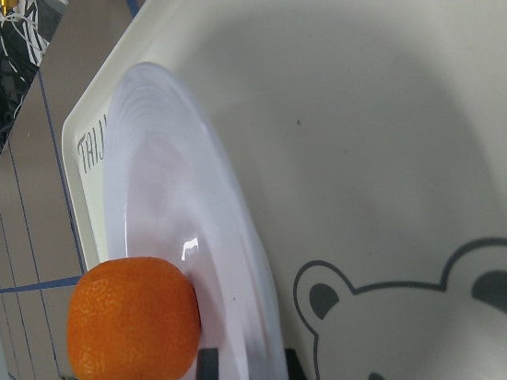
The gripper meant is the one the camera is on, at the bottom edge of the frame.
Is the orange @ x=133, y=323 left or right of the gripper, and by how much?
=> left 4.9 cm
What is the depth gap between the gripper fingertips and the white round plate @ x=176, y=207, along the approach direction only?
=> 8.2 cm
Report the distance the orange @ x=133, y=323 lies ahead of the fingertips along the gripper's heading.
=> 3.7 cm
Is the gripper lined up with the white round plate @ x=176, y=207 to within 5 cm? Answer yes or no.
=> no
